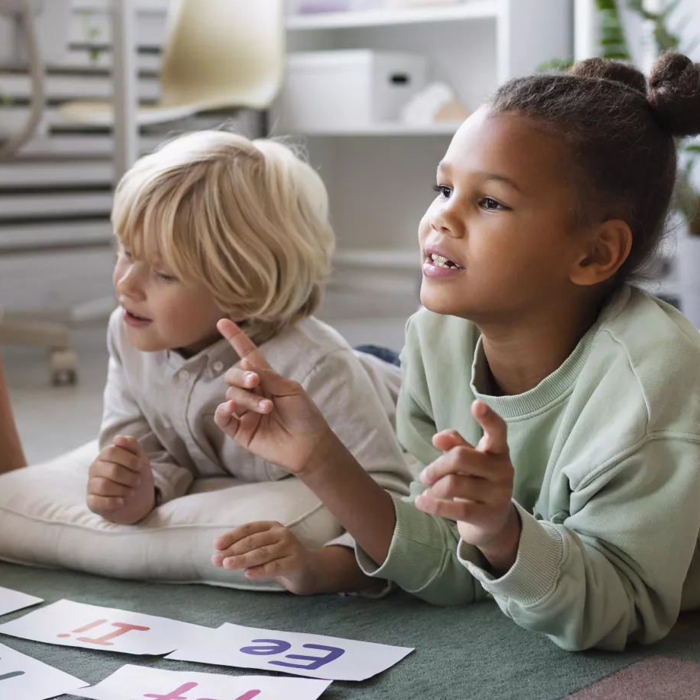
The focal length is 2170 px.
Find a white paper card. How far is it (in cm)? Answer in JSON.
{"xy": [291, 654], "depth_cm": 185.6}
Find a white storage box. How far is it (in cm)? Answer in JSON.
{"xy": [349, 90], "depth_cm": 473.0}
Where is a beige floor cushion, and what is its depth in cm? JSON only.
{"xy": [141, 548], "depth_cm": 210.2}
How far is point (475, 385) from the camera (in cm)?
195.7
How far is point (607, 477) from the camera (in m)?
1.806
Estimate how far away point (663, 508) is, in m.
1.799
